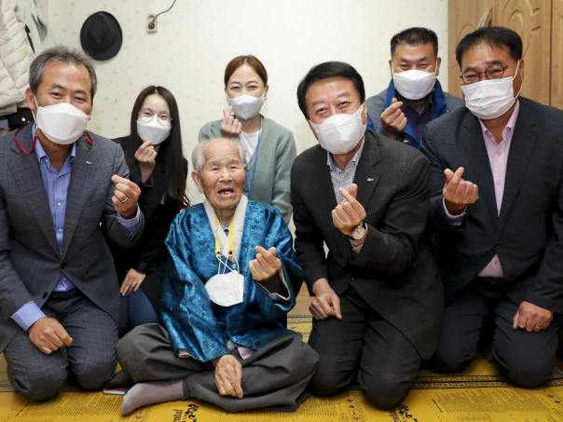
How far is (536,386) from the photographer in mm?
2130

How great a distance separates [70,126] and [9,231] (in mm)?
584

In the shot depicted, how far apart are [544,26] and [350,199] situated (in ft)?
5.94

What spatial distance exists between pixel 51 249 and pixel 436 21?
3586 millimetres

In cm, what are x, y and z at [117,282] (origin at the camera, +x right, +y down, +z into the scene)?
(-87, 38, 246)

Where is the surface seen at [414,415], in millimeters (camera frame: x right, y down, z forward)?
(547, 841, 1921)

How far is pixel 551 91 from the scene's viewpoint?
260 centimetres

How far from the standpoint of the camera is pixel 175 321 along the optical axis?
210cm

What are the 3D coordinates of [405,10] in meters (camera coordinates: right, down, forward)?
(1.08, -1.75, 4.07)

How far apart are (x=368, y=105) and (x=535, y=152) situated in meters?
1.17

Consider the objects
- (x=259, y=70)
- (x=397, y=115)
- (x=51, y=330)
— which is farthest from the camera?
(x=259, y=70)

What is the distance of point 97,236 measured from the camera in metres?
2.34

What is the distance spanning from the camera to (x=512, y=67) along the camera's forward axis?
217cm

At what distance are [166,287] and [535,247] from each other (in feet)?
5.83

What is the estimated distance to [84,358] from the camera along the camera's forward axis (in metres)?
2.14

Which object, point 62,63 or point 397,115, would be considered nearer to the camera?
point 62,63

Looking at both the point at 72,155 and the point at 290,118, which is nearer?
the point at 72,155

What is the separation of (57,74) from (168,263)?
99cm

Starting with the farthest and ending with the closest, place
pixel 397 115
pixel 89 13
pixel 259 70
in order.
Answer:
pixel 89 13
pixel 259 70
pixel 397 115

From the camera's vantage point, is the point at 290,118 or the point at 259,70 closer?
the point at 259,70

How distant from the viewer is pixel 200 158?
2.27 metres

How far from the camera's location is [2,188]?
2077mm

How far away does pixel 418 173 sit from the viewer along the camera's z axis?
205 centimetres
